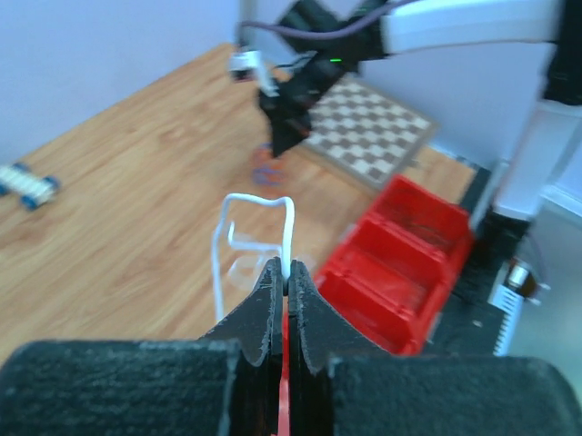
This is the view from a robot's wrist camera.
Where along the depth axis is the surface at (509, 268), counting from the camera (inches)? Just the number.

27.9

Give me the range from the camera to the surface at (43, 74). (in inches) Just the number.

26.4

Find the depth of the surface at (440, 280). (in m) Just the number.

0.624

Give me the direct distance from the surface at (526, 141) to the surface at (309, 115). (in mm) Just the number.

303

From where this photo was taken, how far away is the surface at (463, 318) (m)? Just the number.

0.633

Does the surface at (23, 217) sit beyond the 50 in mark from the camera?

No.

